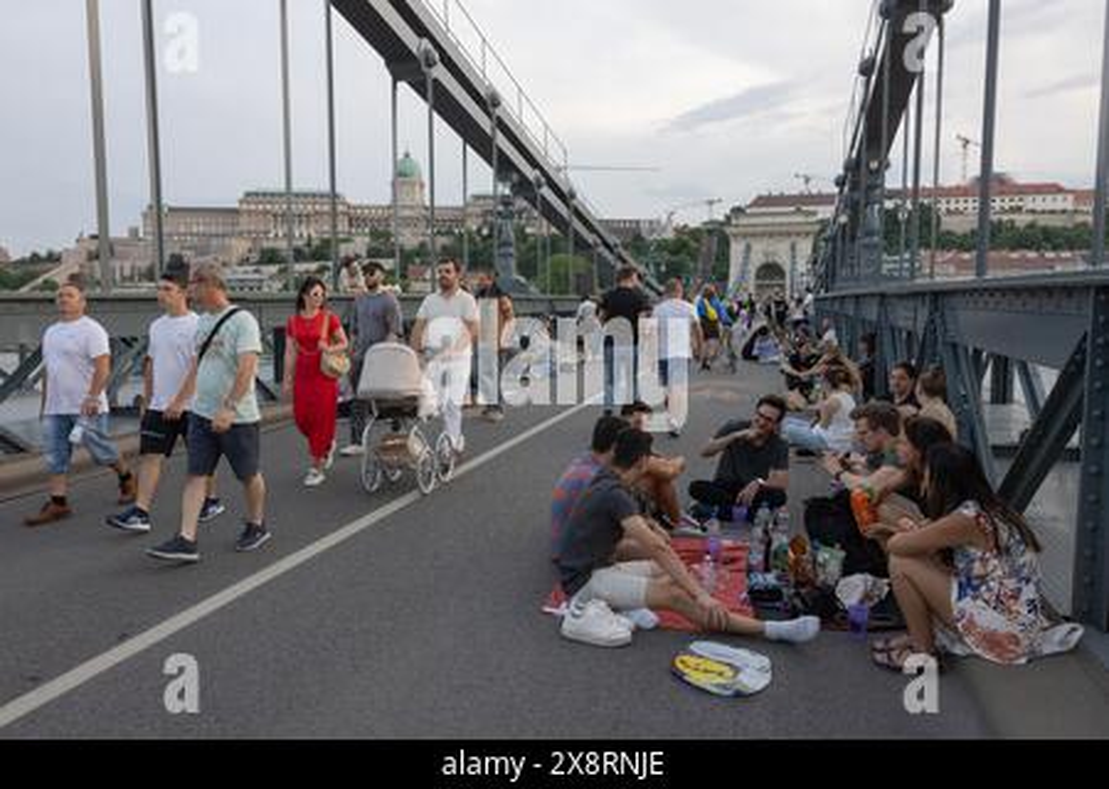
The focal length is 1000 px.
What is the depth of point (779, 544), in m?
5.367
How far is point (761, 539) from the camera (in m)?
5.719
